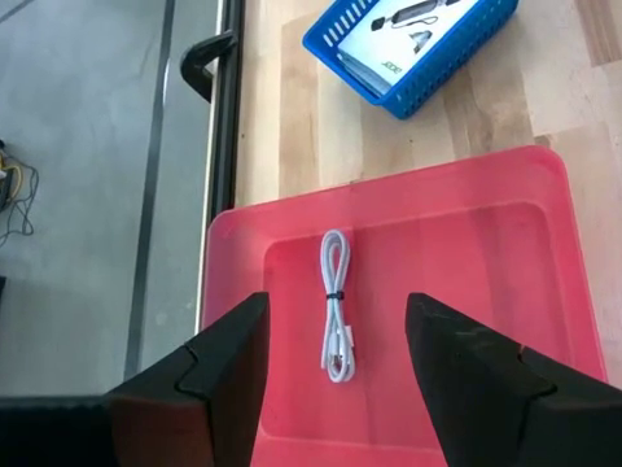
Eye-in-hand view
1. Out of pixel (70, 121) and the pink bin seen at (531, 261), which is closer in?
the pink bin seen at (531, 261)
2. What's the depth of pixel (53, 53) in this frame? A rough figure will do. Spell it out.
two hundred sixty-five centimetres
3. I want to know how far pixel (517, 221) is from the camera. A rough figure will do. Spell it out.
thirty centimetres
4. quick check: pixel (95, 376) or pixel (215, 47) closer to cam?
pixel (215, 47)
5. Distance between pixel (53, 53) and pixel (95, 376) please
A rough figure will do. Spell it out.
two hundred fourteen centimetres
